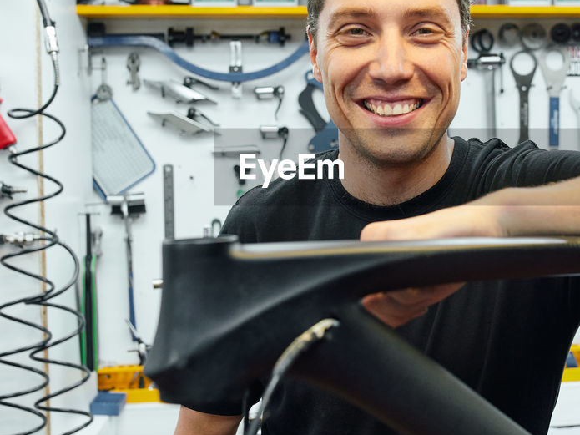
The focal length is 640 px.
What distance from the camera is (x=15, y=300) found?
2.04 m

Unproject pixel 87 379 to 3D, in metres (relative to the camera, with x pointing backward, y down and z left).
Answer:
(-2.20, 0.51, 0.63)

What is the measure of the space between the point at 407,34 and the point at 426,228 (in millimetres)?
532

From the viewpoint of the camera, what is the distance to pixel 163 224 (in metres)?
2.53

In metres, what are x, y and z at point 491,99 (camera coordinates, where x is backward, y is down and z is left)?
(-2.40, -0.46, -0.78)

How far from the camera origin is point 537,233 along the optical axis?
45cm

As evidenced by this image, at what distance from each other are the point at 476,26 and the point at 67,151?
1.54 meters

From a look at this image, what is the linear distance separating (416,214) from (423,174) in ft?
0.20

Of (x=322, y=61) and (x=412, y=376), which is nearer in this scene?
(x=412, y=376)

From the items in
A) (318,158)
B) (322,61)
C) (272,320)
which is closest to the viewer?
(272,320)

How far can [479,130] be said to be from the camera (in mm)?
2447

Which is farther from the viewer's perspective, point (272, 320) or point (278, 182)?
point (278, 182)

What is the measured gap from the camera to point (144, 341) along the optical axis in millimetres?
2515

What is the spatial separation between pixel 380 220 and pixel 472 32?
1.65 metres

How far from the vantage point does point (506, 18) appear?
2.36 metres

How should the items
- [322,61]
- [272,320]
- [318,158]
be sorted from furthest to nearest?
[318,158]
[322,61]
[272,320]

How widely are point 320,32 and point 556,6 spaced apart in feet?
5.13

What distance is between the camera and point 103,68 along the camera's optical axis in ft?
8.09

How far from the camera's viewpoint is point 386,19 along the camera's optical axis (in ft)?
2.92

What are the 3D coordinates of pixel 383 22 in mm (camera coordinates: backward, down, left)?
(-893, -279, -133)

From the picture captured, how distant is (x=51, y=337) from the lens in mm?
2053

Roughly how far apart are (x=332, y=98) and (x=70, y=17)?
1584mm
